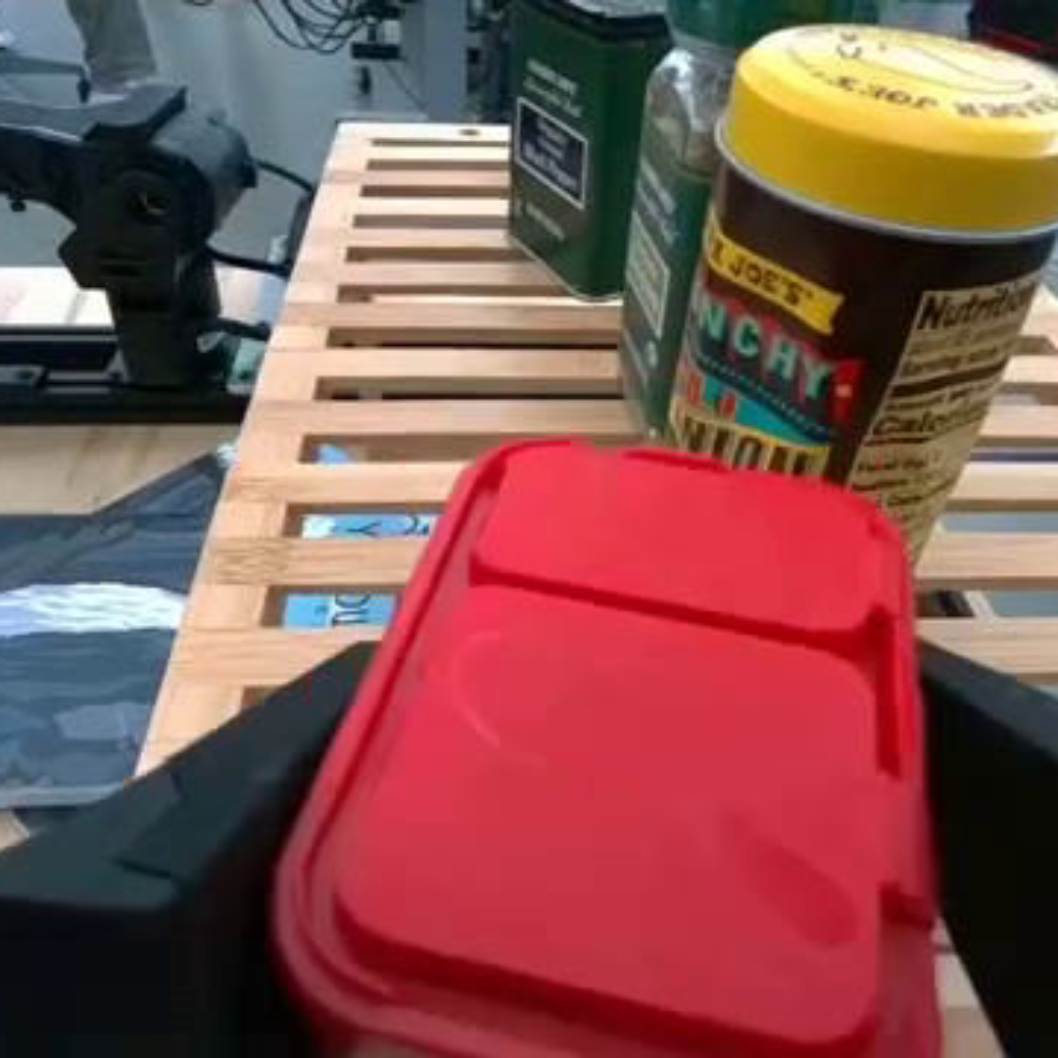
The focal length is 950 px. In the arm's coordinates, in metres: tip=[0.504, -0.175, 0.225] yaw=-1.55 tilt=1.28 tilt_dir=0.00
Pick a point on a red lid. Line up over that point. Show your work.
Red lid: pixel (601, 871)
Going straight down, the gripper lands at: (634, 687)
Gap right in the image: about -0.008 m
Gap up in the image: about -0.037 m
Image right, in the arm's axes = (cos(yaw), sin(yaw)) = (cos(-1.55), sin(-1.55)) = (0.021, -1.000)
Image up, in the arm's axes = (-sin(yaw), cos(yaw)) = (1.000, 0.021)
Move = gap right * image right + gap up * image up = -0.008 * (0.021, -1.000) + (-0.037) * (1.000, 0.021) = (-0.037, 0.007) m
Target = tip + move = (0.504, -0.175) + (-0.037, 0.007) = (0.467, -0.168) m
Length of the move = sqrt((-0.037)^2 + 0.007^2) = 0.038 m
Already lined up (within 0.02 m)? 0.038 >= 0.02, so no
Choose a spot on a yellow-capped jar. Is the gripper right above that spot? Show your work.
Yellow-capped jar: pixel (909, 142)
Going straight down, the gripper lands at: (634, 687)
Gap right in the image: about 0.031 m
Gap up in the image: about 0.043 m
Image right, in the arm's axes = (cos(yaw), sin(yaw)) = (cos(-1.55), sin(-1.55)) = (0.021, -1.000)
Image up, in the arm's axes = (-sin(yaw), cos(yaw)) = (1.000, 0.021)
Move = gap right * image right + gap up * image up = 0.031 * (0.021, -1.000) + 0.043 * (1.000, 0.021) = (0.044, -0.030) m
Target = tip + move = (0.504, -0.175) + (0.044, -0.030) = (0.548, -0.205) m
Length of the move = sqrt(0.044^2 + (-0.030)^2) = 0.053 m
Lined up (within 0.02 m)? 0.053 >= 0.02, so no
